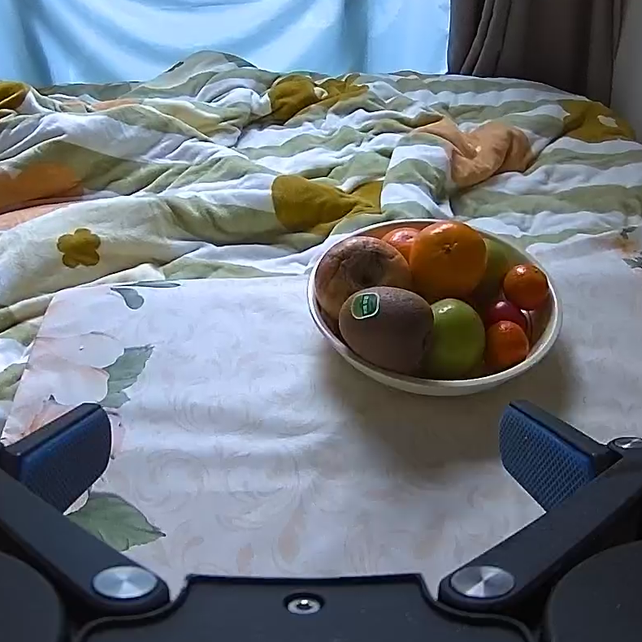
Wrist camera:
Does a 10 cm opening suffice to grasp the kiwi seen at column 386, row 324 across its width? yep
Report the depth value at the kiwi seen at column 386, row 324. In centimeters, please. 38 cm
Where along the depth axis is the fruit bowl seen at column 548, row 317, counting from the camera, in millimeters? 435 mm
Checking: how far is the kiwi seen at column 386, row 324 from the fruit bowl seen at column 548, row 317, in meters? 0.15 m
